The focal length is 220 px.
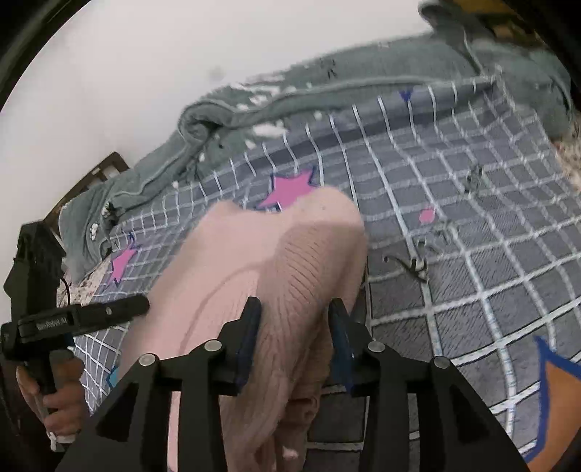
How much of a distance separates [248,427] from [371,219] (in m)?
0.199

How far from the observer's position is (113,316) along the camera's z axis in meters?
0.129

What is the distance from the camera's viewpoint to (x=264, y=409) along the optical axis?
0.080 m

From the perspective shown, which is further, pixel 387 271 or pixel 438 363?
pixel 387 271

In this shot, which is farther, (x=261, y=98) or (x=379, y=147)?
(x=261, y=98)

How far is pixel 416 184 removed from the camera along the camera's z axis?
0.717ft

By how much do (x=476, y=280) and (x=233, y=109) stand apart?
0.499 m

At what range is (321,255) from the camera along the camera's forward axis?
0.120 meters

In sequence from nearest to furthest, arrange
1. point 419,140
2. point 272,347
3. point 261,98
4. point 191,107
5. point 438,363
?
point 438,363
point 272,347
point 419,140
point 191,107
point 261,98

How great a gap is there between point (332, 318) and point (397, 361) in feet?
0.129

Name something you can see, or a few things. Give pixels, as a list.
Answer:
- dark wooden headboard (91, 177)
- sweater (255, 255)

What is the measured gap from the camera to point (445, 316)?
0.114 metres

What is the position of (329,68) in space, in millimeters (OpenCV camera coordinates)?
(71, -371, 351)

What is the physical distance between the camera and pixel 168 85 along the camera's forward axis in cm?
64.2

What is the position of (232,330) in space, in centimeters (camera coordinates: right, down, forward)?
(-2.7, 3.5, 8.8)

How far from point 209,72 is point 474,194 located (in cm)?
90.7

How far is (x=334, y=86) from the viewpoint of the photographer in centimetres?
31.8

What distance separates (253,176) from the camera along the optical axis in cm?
40.4
